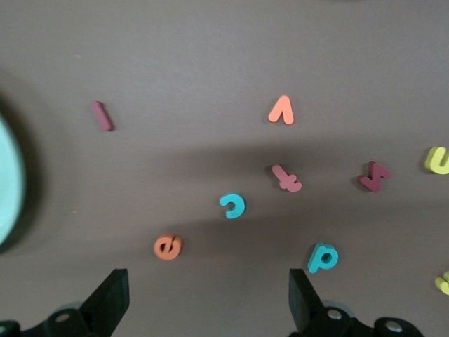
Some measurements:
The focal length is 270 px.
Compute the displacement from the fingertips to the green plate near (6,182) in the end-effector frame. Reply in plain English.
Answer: The move is 0.193 meters to the left, 0.044 meters up and 0.088 meters forward.
